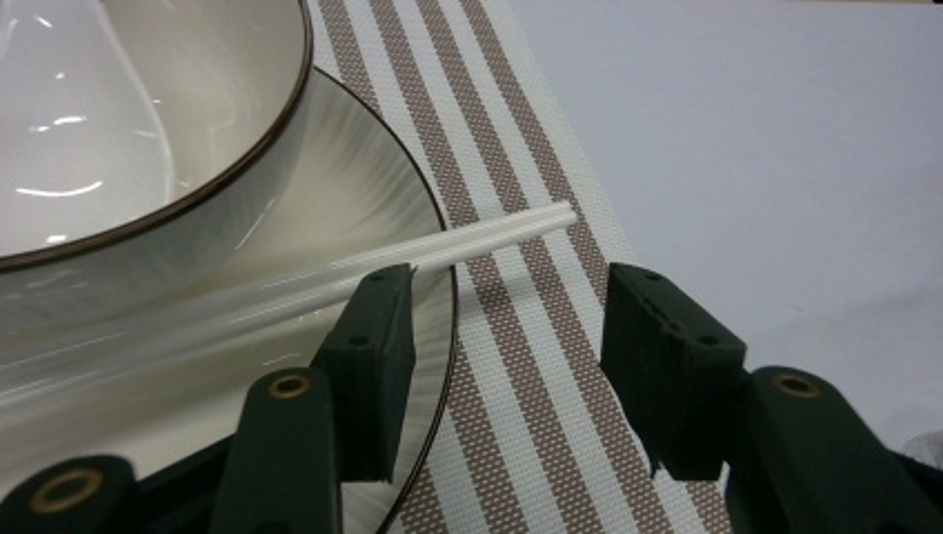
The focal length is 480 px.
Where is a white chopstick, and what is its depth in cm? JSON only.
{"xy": [207, 319], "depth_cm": 10.7}
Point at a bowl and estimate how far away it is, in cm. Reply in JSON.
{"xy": [216, 52], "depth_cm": 12.6}
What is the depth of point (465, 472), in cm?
14.2
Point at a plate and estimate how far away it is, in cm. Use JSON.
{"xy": [154, 410], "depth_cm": 12.5}
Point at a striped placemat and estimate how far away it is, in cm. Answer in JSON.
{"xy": [534, 466], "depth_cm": 14.8}
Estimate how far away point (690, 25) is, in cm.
28.6
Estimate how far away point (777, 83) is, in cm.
28.4
